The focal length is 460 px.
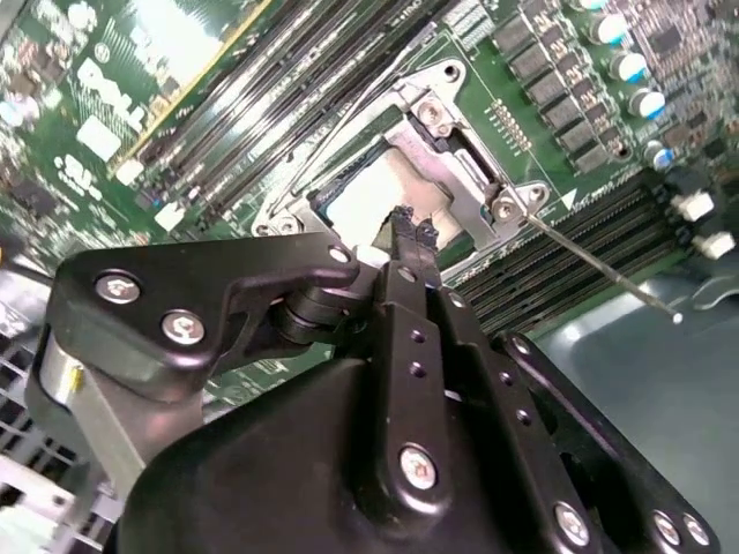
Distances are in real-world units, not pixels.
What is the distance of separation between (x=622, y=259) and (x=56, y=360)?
19.0 centimetres

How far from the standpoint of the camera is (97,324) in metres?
0.065

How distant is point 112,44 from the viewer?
6.10 inches

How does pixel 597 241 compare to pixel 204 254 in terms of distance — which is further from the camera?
pixel 597 241

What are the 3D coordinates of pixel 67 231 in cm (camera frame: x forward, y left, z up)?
(19.6, 13.0, 1.9)

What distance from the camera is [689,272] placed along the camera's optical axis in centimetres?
18.2

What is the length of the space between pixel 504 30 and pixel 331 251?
90 mm

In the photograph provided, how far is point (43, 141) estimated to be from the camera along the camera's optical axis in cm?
17.5

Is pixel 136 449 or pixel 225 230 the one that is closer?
pixel 136 449

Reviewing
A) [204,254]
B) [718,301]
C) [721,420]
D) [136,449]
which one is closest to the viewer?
[136,449]

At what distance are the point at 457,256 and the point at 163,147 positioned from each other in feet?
0.395

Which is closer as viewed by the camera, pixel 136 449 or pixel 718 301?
pixel 136 449

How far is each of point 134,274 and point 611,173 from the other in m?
0.163

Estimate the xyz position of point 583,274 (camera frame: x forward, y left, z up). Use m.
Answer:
(0.188, -0.089, 0.000)

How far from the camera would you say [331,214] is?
0.175 m

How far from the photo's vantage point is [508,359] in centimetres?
10.2

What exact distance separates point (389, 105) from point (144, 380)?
0.125m

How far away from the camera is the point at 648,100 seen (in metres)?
0.146

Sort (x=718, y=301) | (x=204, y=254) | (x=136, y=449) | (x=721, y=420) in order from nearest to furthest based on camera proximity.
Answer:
(x=136, y=449) < (x=204, y=254) < (x=721, y=420) < (x=718, y=301)

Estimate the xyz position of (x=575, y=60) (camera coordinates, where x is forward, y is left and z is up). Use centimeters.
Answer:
(14.8, -6.8, 7.0)

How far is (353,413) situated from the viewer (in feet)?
0.247

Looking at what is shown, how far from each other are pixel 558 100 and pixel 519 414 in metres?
0.112

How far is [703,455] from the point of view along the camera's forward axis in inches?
5.43
